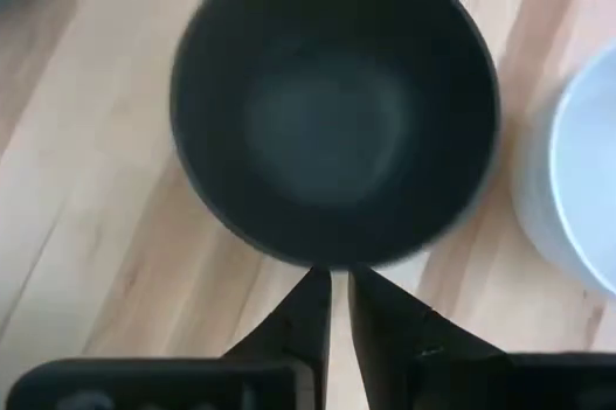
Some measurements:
From the camera, how far is the white bowl at (595, 157) in inches? Reply in plain English.
The white bowl at (595, 157) sits 10.0 inches from the camera.
I need to center on the white bowl at (595, 157). Shift left or right? Reply in plain English.
In the photo, the white bowl at (595, 157) is found to the right of the gripper.
Determine whether the black bowl at (336, 111) is within 3 inches of the end-effector fingertips. (yes/no)
no
